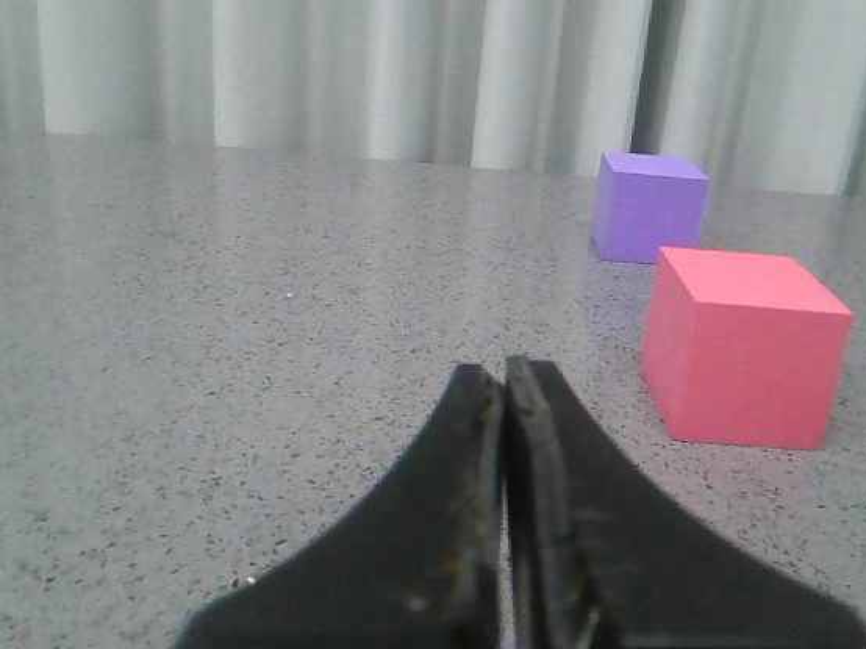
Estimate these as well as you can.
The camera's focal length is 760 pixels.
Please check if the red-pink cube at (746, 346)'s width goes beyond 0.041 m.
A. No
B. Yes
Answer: B
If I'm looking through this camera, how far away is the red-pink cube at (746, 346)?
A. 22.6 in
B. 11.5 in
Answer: B
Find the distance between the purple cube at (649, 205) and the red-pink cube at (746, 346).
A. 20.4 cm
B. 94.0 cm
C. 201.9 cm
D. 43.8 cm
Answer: A
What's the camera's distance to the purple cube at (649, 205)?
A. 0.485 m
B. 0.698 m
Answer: A
